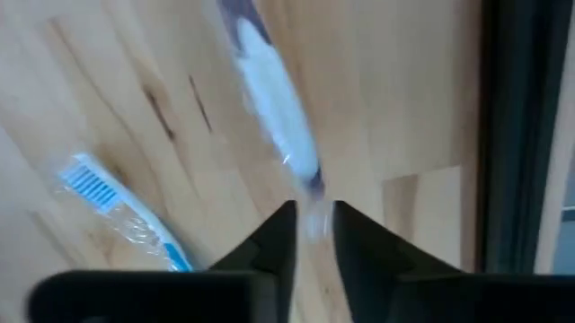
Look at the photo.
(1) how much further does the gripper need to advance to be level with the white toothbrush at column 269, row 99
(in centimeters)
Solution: About 4cm
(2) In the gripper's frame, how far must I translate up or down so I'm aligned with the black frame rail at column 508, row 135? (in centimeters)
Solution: Up by 2cm
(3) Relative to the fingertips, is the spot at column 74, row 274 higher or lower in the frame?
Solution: Lower
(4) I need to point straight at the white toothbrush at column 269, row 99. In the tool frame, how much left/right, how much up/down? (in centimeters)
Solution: Left by 2cm; up by 4cm
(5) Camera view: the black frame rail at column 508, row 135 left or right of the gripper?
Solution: Right
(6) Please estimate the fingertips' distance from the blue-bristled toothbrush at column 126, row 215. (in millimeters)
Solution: About 116mm
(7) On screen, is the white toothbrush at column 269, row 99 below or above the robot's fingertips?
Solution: Above
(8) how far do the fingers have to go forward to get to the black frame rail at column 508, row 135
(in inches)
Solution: About 1in
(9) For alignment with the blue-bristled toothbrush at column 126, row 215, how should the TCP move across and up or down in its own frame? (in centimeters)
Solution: Left by 10cm; down by 3cm
